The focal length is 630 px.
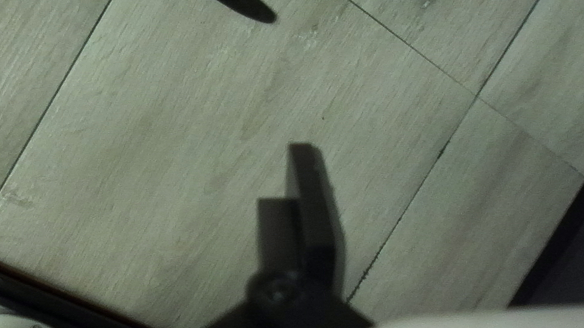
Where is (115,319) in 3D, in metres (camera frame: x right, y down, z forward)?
(-0.142, 0.125, 0.500)

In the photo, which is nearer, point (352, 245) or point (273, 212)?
point (273, 212)

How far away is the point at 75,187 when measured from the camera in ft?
1.525

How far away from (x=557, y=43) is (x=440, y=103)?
12.5cm

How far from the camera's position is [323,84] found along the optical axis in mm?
516

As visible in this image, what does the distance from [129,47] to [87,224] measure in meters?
0.138

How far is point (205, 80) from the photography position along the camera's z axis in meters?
0.481

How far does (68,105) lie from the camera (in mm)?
449

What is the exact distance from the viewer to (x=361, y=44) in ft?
1.705

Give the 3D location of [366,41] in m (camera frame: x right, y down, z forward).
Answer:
(0.059, -0.099, 0.520)

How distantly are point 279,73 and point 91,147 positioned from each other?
6.13 inches

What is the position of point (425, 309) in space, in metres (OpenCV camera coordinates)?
(0.124, 0.137, 0.612)

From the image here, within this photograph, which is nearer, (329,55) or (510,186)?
(329,55)

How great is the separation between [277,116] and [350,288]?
0.577ft

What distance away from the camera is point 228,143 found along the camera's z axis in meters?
0.500

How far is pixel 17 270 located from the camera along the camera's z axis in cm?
46.5

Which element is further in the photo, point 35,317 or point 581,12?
point 581,12

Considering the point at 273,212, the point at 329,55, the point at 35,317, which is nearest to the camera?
the point at 273,212

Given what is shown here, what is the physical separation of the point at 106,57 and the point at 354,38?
0.645 feet

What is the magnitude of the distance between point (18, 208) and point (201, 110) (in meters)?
0.154

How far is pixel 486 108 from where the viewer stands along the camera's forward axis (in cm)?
57.9

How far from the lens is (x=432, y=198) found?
58.2 cm

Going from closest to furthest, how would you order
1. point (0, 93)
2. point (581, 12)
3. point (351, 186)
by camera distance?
point (0, 93) → point (351, 186) → point (581, 12)
